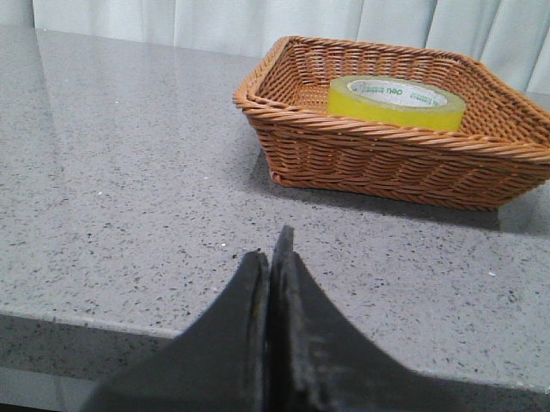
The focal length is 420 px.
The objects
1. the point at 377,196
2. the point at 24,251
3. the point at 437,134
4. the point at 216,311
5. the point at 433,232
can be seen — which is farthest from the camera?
the point at 377,196

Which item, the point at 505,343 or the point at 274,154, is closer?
the point at 505,343

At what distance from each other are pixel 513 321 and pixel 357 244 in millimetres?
90

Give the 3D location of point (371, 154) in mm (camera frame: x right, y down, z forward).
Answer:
(63, -21, 279)

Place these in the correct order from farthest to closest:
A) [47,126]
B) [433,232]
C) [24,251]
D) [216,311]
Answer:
[47,126] → [433,232] → [24,251] → [216,311]

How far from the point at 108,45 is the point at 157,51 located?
82 mm

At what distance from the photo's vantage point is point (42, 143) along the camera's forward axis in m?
0.35

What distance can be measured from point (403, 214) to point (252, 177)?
0.384ft

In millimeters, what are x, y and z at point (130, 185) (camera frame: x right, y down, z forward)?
(-103, -1, 300)

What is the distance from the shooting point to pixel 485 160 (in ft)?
0.87

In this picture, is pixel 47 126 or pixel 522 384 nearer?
pixel 522 384

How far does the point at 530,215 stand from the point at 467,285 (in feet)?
0.41

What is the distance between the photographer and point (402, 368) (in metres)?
0.07

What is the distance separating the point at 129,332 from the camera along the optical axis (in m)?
0.19

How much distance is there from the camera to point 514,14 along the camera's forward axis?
683 millimetres

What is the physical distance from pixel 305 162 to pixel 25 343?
0.19 m

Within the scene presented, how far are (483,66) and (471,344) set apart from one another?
390 mm

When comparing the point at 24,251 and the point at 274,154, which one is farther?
the point at 274,154

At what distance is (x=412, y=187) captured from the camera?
302 millimetres

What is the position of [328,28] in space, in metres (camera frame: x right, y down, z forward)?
(0.091, -0.271, 0.724)

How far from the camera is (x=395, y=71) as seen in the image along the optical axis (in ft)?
1.82

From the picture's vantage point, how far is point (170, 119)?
1.398 ft

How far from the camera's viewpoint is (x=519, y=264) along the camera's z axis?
262 mm
